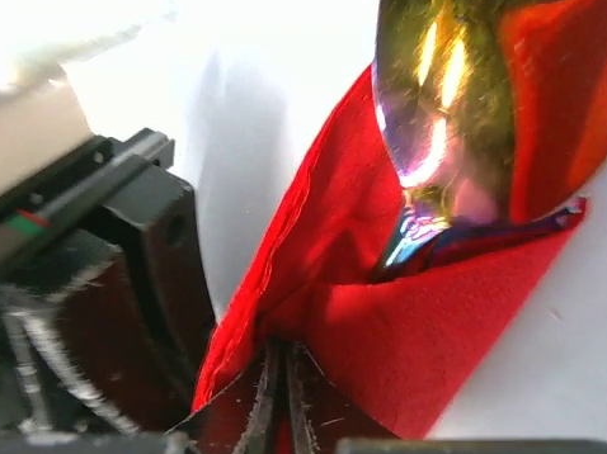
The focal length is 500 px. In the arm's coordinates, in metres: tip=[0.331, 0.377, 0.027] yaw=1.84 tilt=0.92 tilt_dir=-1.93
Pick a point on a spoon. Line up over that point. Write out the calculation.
Spoon: pixel (511, 85)
Where the gripper would land: (282, 347)
Offset right in the picture: about 0.058 m
Offset up in the picture: about 0.073 m
Picture right, in the arm's axes = (cos(yaw), sin(yaw)) = (cos(1.84), sin(1.84)) = (-0.266, 0.964)
Picture up, in the arm's axes = (-sin(yaw), cos(yaw)) = (-0.964, -0.266)
Move = offset right * picture right + offset up * picture up = 0.058 * (-0.266, 0.964) + 0.073 * (-0.964, -0.266) = (-0.086, 0.036) m
Target = tip + move = (0.331, 0.377) + (-0.086, 0.036) = (0.245, 0.413) m
Distance to move = sqrt((-0.086)^2 + 0.036^2) = 0.093 m
Lined up before moving (within 0.02 m)? 0.093 >= 0.02, so no
